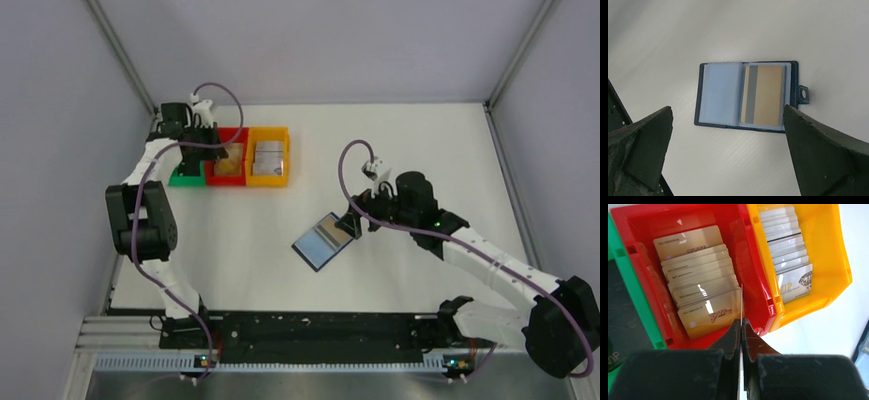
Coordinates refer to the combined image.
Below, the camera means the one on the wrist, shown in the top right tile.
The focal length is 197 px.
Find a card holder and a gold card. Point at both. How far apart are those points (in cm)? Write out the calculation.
Card holder: at (718, 92), depth ≈ 30.7 cm
Gold card: at (768, 95), depth ≈ 27.8 cm
Offset across the image ≈ 7.3 cm
Depth offset = 30.7 - 27.8 = 2.9 cm
Distance = √(offset across the image² + depth offset²) = √(7.3² + 2.9²) = 7.9 cm
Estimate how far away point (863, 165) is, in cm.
6.1
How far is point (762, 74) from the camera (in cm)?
28.7
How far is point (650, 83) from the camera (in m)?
0.372
